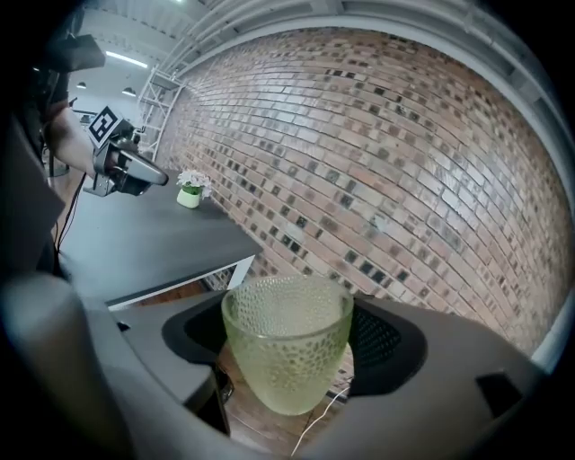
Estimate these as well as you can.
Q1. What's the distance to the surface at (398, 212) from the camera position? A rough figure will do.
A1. 43 cm, roughly.

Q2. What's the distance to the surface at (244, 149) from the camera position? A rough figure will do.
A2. 73 cm, roughly.

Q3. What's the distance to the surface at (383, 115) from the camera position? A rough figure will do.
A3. 40 cm, roughly.

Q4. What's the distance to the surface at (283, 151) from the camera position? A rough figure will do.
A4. 62 cm, roughly.

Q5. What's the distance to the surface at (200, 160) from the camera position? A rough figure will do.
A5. 95 cm, roughly.

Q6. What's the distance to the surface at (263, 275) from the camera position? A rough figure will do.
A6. 74 cm, roughly.

